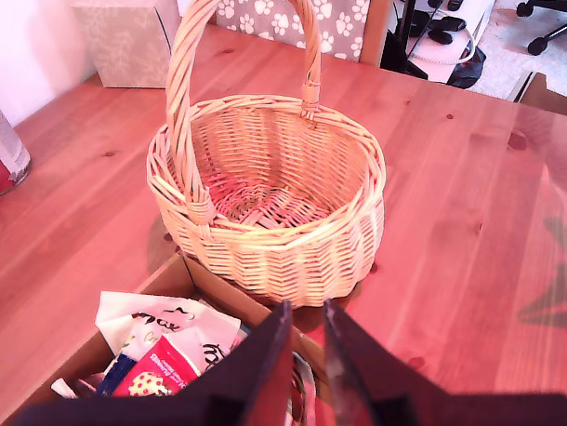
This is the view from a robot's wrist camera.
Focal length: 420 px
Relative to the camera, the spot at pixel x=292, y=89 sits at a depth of 631 millimeters.
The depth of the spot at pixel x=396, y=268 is 426 millimeters.
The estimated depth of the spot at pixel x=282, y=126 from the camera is 429 millimeters.
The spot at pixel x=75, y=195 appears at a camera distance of 505 millimeters.
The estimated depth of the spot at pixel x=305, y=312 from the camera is 398 millimeters.
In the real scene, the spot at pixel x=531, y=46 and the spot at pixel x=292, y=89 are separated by 1794 millimeters, point to point.
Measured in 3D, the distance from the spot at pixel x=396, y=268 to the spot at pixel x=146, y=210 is 285 millimeters.
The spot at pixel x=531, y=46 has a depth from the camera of 1913 millimeters.
